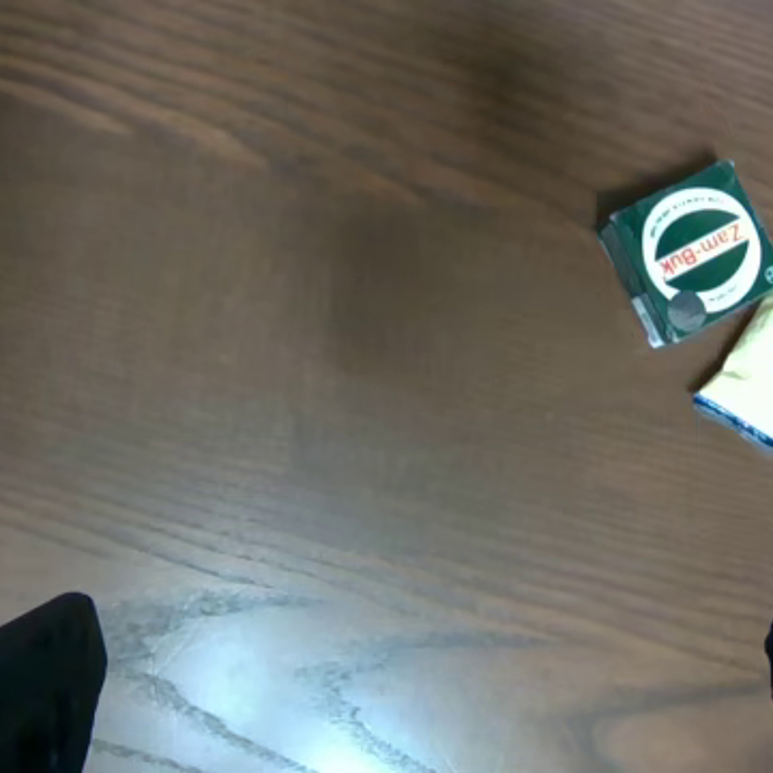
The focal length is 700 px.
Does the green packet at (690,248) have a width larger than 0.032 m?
Yes.
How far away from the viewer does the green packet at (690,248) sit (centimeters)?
Approximately 30.6 cm.
